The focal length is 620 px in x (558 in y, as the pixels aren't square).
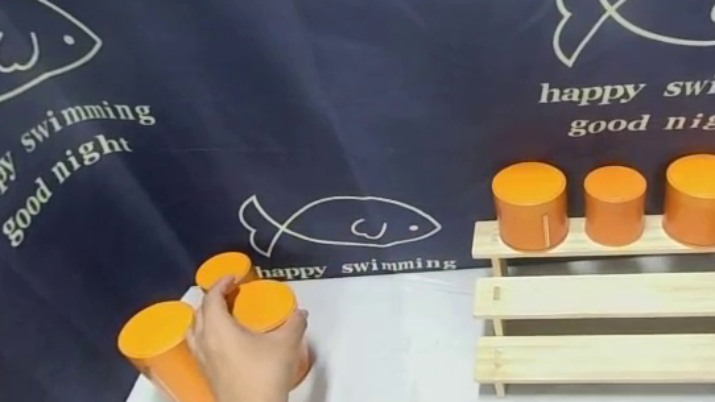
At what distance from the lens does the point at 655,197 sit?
0.601 m

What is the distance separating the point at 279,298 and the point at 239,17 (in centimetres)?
29.4

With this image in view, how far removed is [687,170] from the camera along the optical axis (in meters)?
0.539

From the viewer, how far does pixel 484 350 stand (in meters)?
0.622

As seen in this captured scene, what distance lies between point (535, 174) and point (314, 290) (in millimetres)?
346

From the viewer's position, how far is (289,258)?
80.7 centimetres

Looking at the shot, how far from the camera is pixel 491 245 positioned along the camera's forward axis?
64.0 centimetres

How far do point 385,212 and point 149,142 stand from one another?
0.844ft

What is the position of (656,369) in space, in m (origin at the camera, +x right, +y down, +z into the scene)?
(0.289, 0.183, 0.567)

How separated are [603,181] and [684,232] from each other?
9.9 cm

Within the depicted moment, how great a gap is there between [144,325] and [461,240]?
335mm

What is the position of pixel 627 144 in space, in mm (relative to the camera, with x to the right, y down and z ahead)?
(264, -61, 571)

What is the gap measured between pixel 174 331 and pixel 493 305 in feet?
1.023

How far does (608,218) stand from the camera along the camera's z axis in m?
0.575

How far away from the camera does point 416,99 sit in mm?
566

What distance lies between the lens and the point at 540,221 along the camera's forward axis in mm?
580

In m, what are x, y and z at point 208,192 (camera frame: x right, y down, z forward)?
(-0.162, -0.011, 0.741)

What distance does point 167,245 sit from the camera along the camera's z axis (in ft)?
2.643
